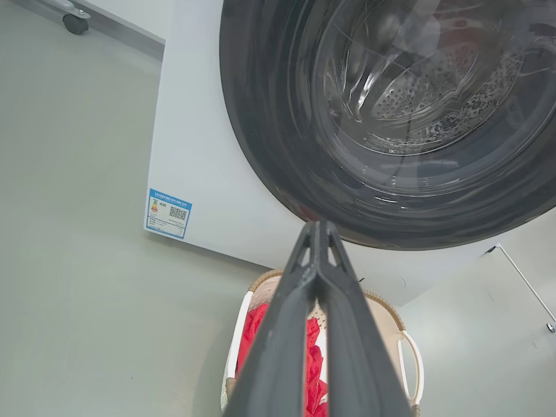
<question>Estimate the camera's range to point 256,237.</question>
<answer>Maybe 21.1 inches.</answer>
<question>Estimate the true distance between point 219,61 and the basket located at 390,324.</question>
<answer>Approximately 19.2 inches.</answer>
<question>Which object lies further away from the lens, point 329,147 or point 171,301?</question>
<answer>Point 171,301, I'd say.</answer>
